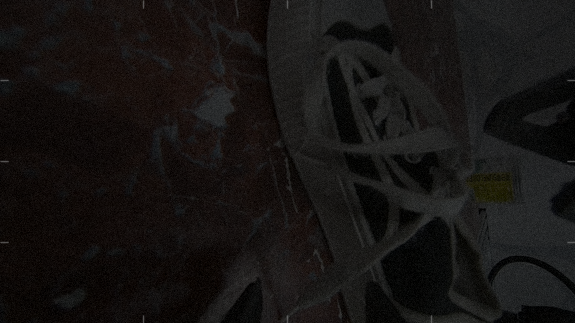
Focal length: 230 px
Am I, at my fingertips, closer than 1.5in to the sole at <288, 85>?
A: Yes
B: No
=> B
